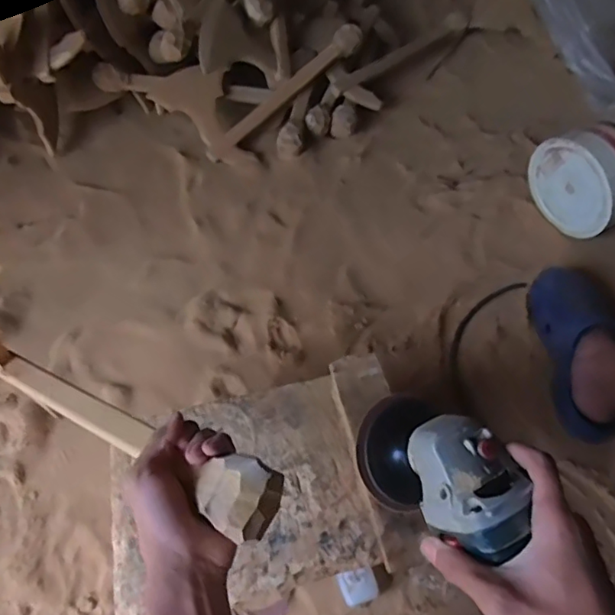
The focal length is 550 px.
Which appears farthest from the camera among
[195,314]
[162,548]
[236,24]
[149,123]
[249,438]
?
[149,123]

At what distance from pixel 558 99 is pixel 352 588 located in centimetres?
97.9

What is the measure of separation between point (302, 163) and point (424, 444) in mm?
717

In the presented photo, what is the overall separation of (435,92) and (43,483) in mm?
979

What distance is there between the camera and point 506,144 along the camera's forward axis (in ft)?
3.45

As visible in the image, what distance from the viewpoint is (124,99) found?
3.566 feet

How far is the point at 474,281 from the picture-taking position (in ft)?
2.99

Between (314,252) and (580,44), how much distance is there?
63.5 centimetres

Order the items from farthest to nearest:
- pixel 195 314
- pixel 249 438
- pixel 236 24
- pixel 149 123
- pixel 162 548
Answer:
pixel 149 123
pixel 236 24
pixel 195 314
pixel 249 438
pixel 162 548

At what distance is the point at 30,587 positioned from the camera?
670mm

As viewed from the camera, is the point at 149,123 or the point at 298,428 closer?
the point at 298,428

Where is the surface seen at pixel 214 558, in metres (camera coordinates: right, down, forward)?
(-0.067, 0.180, 0.391)

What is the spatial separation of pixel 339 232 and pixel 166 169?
0.34 meters

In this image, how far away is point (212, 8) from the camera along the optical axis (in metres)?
0.94

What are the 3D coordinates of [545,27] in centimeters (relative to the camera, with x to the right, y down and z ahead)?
(45.5, -53.3, 104.0)

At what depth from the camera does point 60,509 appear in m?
0.72

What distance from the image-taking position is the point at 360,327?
2.859 ft

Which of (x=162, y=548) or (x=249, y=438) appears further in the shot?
(x=249, y=438)

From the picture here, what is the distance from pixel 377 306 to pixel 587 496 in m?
0.40

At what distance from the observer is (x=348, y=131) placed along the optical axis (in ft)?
3.46

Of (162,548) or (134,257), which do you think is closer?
(162,548)

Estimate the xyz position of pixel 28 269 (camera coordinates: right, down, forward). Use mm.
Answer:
(-462, -63, 907)

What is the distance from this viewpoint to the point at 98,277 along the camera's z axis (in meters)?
0.91
